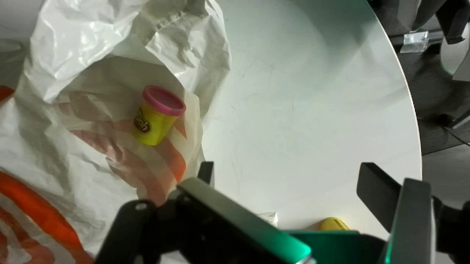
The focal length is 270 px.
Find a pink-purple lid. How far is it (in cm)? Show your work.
Pixel: (160, 98)
Opposite edges: (143, 91), (184, 111)
Size in the image = sqrt((184 - 143)^2 + (111 - 91)^2) = 46 px
Real size: about 5.3 cm
Depth = focal length * real size / size in the image = 270 * 5.3 / 46 = 31.1 cm
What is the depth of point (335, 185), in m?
0.387
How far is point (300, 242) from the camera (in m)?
0.077
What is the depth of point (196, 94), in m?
0.297
